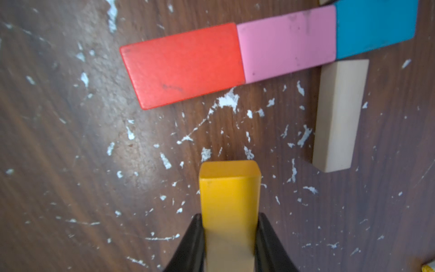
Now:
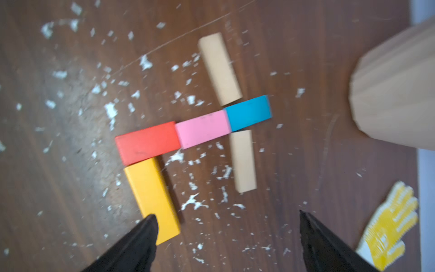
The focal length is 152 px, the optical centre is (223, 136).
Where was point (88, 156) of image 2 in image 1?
[74, 80]
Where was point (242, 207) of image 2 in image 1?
[315, 191]
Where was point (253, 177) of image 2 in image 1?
[351, 150]
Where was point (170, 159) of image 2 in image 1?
[218, 103]
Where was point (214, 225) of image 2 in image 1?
[272, 212]
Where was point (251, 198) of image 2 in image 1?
[329, 180]
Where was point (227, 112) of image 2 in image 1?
[337, 14]
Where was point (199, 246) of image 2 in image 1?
hidden
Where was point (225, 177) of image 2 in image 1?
[300, 144]
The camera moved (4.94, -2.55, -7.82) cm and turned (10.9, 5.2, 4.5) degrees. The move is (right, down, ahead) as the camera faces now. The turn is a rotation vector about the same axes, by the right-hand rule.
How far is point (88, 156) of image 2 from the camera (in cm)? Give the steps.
Same point in image 1: (74, 80)
Lens distortion: small
Without the rotation = (74, 80) rotated by (-10.9, -5.2, -4.5) degrees = (49, 120)
Parallax in x = 49 - 88 = -39 px
Pixels from centre = 49 - 223 = -174 px
Depth = (focal length * move right - pixels from centre * move ahead) / parallax = (152 * 4.94 - (-174) * (-7.82)) / (-39) = (750.88 - 1360.68) / (-39) = -609.8 / (-39) = 15.6 cm
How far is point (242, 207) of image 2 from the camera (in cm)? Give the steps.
Same point in image 1: (315, 191)
Lens distortion: small, but non-square pixels can throw off triangulation
Depth ≈ 21.6 cm
